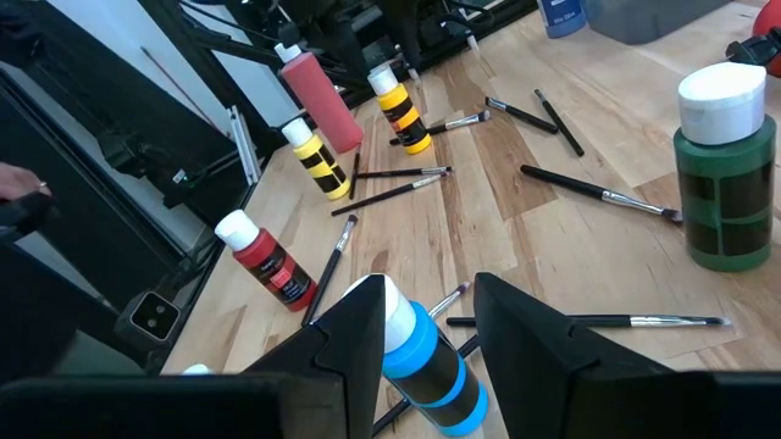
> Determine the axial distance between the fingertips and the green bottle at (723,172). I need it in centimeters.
Something like 6.4 cm.
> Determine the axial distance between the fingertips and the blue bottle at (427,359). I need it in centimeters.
Something like 4.3 cm.
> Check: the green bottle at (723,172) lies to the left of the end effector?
nope
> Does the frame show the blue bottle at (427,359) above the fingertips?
Nope.
